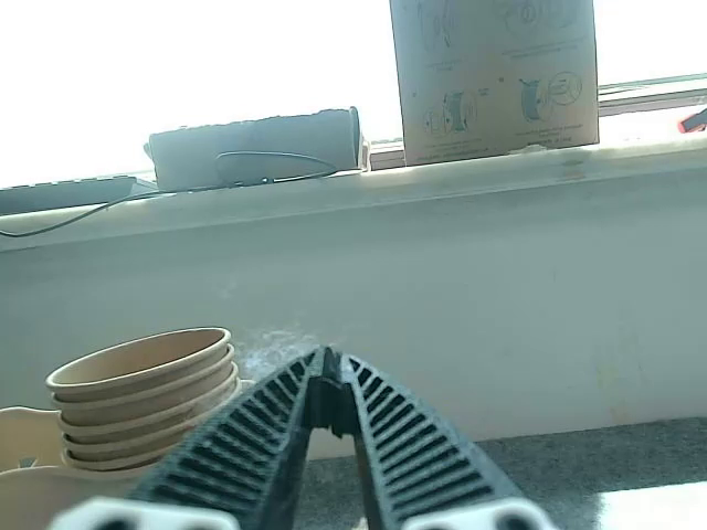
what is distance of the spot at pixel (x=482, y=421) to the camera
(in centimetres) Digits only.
49.8
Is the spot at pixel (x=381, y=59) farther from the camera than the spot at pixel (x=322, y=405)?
Yes.
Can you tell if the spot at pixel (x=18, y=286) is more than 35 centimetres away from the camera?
Yes.
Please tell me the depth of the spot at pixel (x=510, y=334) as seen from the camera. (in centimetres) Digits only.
48.6
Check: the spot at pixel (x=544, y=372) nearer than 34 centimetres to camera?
No.
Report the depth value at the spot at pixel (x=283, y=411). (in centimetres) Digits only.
10.4
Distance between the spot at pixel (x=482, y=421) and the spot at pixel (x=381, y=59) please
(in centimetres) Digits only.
54.0
